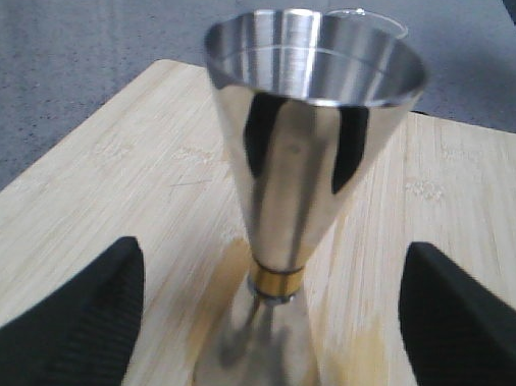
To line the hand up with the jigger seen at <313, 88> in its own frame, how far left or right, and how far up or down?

0.010 meters right; 0.039 meters up.

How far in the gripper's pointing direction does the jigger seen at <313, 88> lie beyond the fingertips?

Approx. 0.021 meters.

